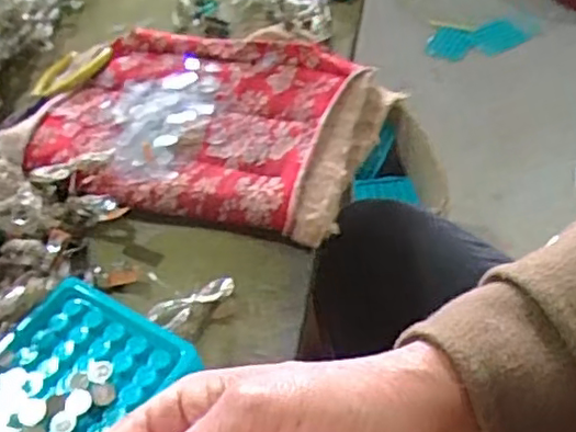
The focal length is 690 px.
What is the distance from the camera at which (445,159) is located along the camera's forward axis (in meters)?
1.43

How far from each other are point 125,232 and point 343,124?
0.516ft

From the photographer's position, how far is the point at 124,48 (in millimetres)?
529

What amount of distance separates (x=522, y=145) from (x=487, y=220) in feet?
0.74

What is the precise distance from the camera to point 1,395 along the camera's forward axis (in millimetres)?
332

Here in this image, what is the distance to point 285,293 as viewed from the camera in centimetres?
38.8

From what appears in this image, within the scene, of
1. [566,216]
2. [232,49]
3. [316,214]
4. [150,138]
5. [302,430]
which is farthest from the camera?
[566,216]

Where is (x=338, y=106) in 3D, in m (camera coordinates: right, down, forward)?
(0.033, -0.072, 0.456)

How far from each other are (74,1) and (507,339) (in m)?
0.50

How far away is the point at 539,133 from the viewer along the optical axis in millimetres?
1461

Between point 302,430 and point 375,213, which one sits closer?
point 302,430

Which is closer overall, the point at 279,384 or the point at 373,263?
the point at 279,384

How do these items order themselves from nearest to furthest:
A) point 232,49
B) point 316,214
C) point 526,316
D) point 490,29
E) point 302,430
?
point 302,430, point 526,316, point 316,214, point 232,49, point 490,29

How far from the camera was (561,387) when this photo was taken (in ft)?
0.80

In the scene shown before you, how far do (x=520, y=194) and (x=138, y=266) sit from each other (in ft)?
3.59

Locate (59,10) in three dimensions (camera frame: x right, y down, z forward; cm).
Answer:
(-20.0, -18.0, 59.5)

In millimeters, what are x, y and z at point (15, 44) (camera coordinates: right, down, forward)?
(-221, -140, 552)

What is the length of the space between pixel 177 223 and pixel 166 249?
0.067 ft

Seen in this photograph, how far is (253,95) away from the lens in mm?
478

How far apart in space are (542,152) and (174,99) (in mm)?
1128

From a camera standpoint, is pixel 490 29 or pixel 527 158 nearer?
pixel 527 158

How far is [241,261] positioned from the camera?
407 millimetres

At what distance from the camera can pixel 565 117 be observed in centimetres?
148.8
